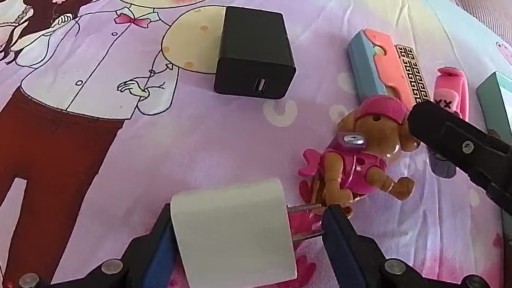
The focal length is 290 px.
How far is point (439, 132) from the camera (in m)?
0.108
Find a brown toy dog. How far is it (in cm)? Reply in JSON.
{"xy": [372, 137], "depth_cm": 14.6}
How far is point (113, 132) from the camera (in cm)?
14.2
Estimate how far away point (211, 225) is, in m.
0.104
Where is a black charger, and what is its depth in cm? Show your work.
Location: (255, 64)
Endpoints: (219, 48), (293, 59)
Apparent span = √((293 - 219)² + (59 - 48)²) = 75 px
Physical span ≈ 4.0 cm
Distance from the camera = focal length · physical span / apparent span = 290 · 4.0 / 75 = 15.5 cm
